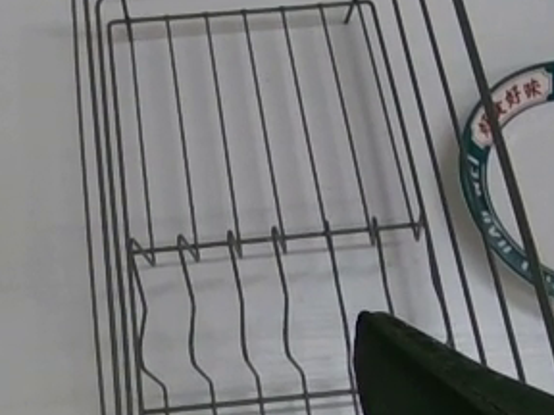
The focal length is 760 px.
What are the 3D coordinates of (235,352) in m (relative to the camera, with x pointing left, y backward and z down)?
(0.029, -0.510, 0.099)

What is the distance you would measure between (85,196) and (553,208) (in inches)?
13.51

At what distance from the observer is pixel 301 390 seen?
50.5 centimetres

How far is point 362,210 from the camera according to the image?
0.566 m

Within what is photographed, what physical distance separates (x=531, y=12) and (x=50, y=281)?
44.5cm

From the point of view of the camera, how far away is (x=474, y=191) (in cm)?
56.8

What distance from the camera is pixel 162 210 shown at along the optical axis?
1.784 feet

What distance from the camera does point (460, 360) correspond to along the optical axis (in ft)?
0.383

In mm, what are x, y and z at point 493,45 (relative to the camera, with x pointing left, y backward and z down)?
(-170, -643, -129)

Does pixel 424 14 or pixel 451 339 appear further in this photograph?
pixel 424 14

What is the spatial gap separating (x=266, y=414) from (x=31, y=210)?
220 millimetres

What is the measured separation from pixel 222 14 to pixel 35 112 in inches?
6.76

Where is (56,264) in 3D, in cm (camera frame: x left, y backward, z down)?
(15.6, -51.7, 4.0)

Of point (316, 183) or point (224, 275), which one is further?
point (316, 183)

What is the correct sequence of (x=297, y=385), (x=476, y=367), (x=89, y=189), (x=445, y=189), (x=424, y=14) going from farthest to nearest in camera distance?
1. (x=424, y=14)
2. (x=445, y=189)
3. (x=89, y=189)
4. (x=297, y=385)
5. (x=476, y=367)

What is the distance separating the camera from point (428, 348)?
0.120 metres

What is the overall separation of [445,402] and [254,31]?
1.768 feet

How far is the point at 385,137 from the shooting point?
595mm

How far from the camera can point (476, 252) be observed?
567 mm

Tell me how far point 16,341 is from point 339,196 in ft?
0.834

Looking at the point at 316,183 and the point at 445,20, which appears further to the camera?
the point at 445,20

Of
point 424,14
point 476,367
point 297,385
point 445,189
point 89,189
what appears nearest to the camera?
point 476,367

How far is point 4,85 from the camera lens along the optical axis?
56.8 centimetres
